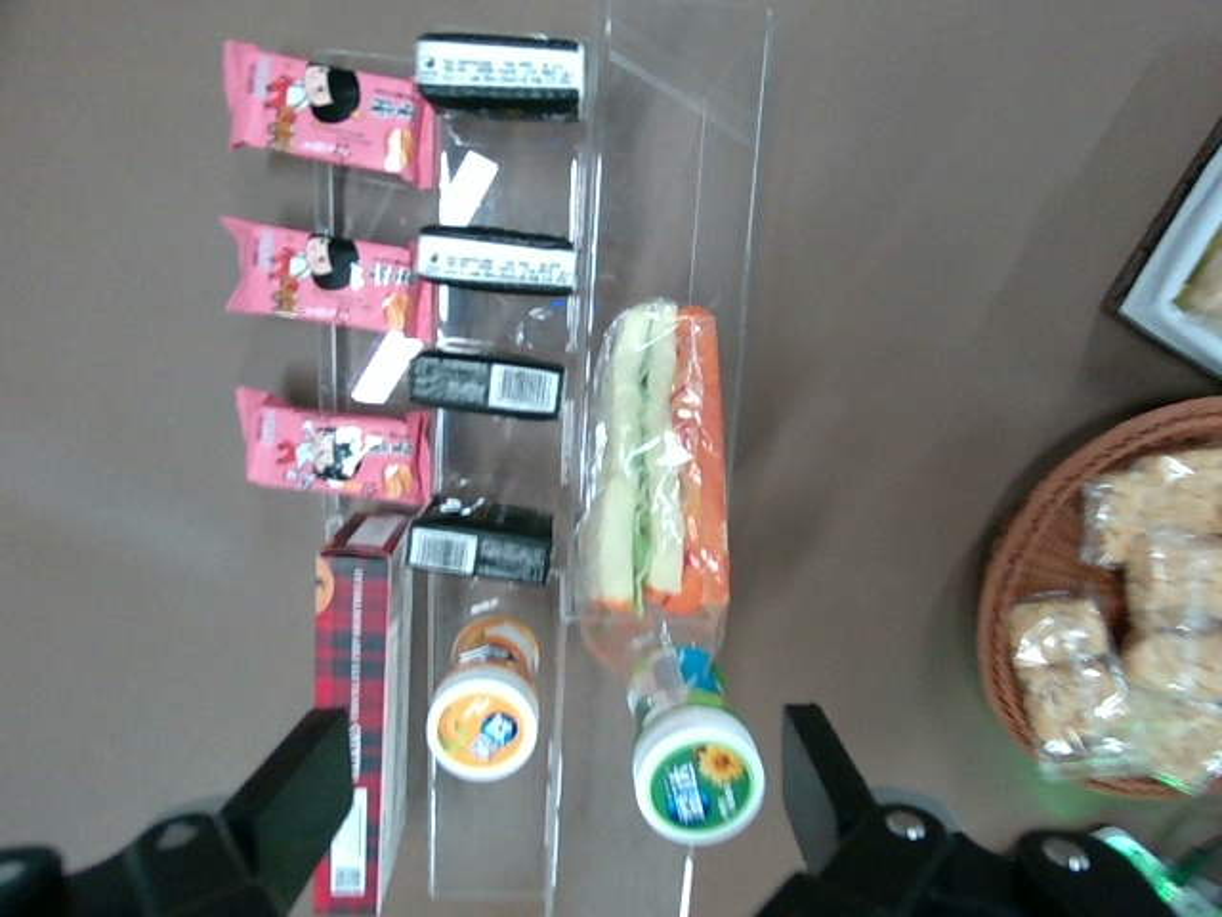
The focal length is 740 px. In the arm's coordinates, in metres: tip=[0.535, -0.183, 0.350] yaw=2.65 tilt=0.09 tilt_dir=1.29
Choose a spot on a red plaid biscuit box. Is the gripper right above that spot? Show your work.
Red plaid biscuit box: pixel (363, 602)
Where the gripper would land: (588, 533)
Offset right in the image ≈ -0.129 m
Offset up in the image ≈ -0.076 m
Image right, in the arm's axes = (cos(yaw), sin(yaw)) = (cos(2.65), sin(2.65)) = (-0.882, 0.472)
Image up, in the arm's axes = (-sin(yaw), cos(yaw)) = (-0.472, -0.882)
Move = offset right × image right + offset up × image up = -0.129 × (-0.882, 0.472) + (-0.076) × (-0.472, -0.882) = (0.150, 0.006) m
Target = tip + move = (0.535, -0.183) + (0.150, 0.006) = (0.685, -0.177) m
Length of the move = √(0.150² + 0.006²) = 0.150 m
Lined up (within 0.02 m)? 0.150 ≥ 0.02, so no
